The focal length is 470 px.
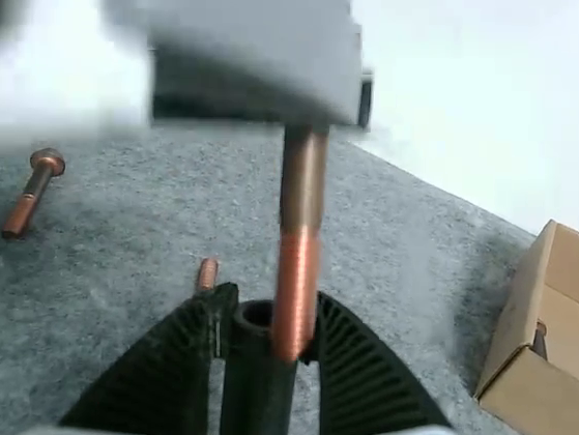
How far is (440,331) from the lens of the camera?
0.948ft

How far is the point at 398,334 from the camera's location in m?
0.278

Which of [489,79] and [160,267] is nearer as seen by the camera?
[160,267]

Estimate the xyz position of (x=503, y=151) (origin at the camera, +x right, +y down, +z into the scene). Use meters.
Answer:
(0.187, -0.057, 0.406)

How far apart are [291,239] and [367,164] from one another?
1.138 feet

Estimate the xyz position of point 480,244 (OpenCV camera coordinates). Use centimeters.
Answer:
(15.4, 2.2, 38.0)

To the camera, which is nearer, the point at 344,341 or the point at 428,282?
the point at 344,341

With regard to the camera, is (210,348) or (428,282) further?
(428,282)

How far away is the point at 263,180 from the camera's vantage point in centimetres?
37.0

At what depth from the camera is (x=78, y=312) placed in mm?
231

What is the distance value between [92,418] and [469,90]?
0.400m

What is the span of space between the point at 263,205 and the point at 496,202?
22.4cm

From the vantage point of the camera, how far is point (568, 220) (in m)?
0.403

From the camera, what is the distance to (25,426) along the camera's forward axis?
18.5 centimetres

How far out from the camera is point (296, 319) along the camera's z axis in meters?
0.104

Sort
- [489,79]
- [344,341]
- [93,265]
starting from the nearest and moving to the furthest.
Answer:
[344,341] → [93,265] → [489,79]

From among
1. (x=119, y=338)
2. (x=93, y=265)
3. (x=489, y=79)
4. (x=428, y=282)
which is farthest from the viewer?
(x=489, y=79)

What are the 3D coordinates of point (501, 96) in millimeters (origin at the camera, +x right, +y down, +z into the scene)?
(178, -101, 390)

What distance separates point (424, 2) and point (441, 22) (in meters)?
0.022

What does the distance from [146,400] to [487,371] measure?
0.226 meters

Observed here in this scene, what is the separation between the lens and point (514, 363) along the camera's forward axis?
0.754 feet

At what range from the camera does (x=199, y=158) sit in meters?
0.371

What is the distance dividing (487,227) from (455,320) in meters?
0.135
